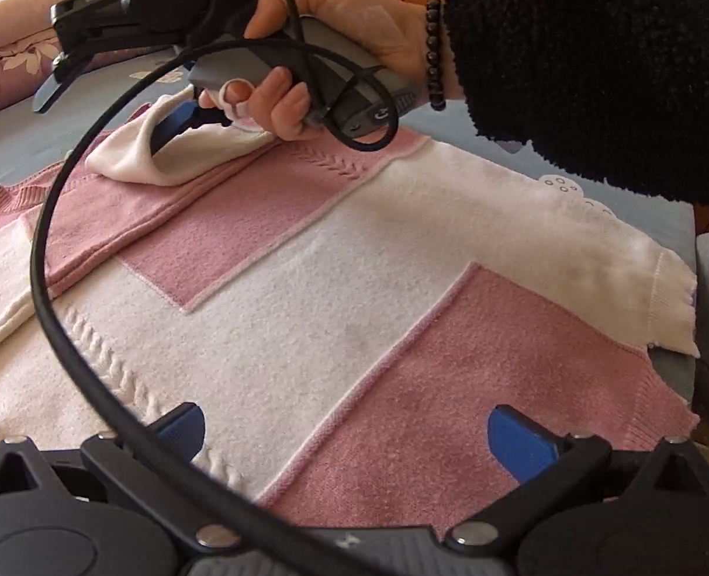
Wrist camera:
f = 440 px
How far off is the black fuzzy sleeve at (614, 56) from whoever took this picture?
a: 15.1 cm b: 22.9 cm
a

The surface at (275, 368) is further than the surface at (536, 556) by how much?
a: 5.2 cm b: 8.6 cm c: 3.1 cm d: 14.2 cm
d

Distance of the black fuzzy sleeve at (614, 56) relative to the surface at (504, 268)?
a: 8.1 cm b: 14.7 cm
b

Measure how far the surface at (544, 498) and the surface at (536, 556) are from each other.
2.3 cm.

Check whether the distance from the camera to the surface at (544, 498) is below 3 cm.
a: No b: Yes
a

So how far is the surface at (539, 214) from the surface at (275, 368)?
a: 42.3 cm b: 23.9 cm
b

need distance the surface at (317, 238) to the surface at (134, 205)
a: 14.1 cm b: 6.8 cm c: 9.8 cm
a

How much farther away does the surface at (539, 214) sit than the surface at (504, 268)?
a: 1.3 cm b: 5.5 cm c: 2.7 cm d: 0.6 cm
b

